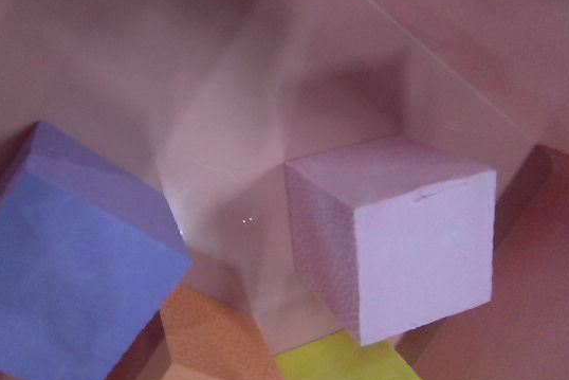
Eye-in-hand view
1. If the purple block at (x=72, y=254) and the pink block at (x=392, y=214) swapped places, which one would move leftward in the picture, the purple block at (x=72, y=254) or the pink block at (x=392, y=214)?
the pink block
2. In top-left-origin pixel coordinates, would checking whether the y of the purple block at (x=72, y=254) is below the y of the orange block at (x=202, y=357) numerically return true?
yes
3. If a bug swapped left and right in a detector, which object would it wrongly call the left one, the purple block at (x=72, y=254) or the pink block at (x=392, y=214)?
the pink block
